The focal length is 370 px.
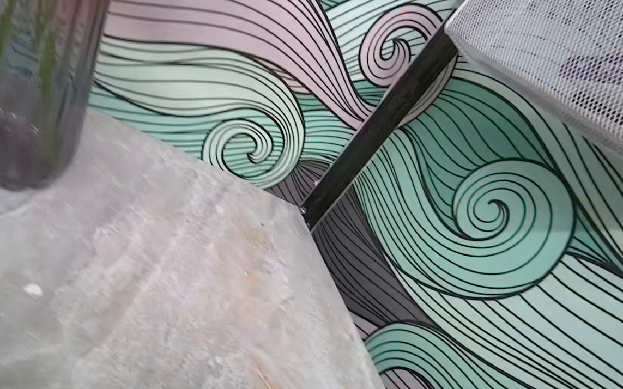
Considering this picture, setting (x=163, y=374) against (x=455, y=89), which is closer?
(x=163, y=374)

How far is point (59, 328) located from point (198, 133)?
0.358m

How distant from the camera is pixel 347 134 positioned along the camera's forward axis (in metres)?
0.616

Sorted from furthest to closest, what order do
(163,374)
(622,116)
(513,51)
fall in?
(513,51), (622,116), (163,374)

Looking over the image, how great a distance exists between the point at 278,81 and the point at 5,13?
13.62 inches

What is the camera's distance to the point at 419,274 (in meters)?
0.457

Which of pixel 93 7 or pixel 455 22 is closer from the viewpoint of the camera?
pixel 93 7

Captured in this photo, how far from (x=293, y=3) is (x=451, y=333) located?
1.341 feet

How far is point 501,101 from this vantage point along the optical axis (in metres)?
0.458

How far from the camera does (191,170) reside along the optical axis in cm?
45.2

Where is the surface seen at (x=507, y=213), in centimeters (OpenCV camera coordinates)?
(20.9, 2.2, 41.1)

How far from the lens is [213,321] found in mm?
289

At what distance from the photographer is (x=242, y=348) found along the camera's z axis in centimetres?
28.9

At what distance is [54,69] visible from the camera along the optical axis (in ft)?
0.759

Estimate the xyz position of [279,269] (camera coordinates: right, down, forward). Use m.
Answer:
(-0.039, 0.084, 0.429)

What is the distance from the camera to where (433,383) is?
39.8 centimetres

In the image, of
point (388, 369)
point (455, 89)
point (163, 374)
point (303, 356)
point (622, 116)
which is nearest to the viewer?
point (163, 374)

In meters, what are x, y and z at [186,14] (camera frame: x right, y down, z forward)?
(-0.147, -0.193, 0.437)

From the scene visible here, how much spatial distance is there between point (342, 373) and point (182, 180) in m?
0.265

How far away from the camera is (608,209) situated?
13.79 inches

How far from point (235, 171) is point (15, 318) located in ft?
1.346

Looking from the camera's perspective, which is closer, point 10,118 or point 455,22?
point 10,118

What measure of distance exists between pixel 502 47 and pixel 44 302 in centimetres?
43.5
